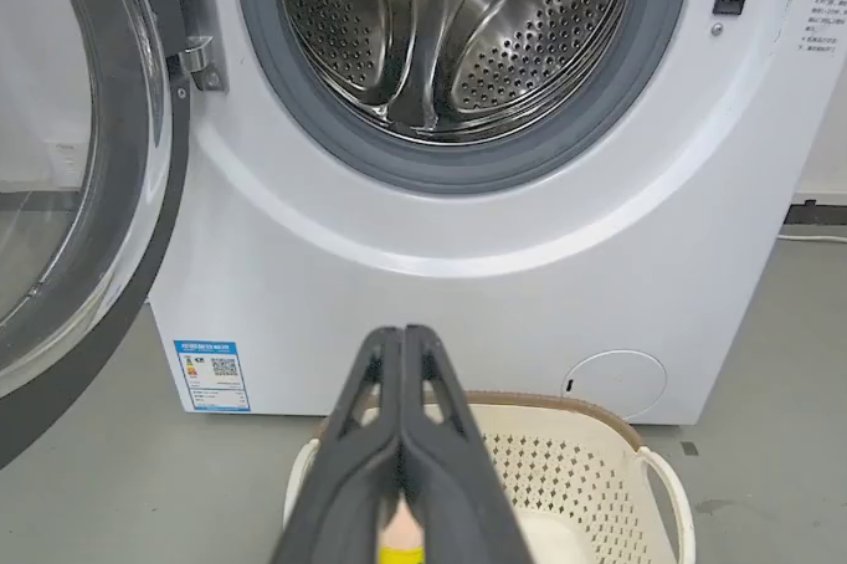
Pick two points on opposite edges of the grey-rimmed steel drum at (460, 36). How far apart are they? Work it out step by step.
Real size ≈ 33.3 cm
Edges: (250, 36), (670, 36)
Size in the image = 670 − 250 = 420 px
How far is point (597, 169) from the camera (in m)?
0.54
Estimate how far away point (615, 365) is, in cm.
65.2
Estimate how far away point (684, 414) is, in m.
0.70
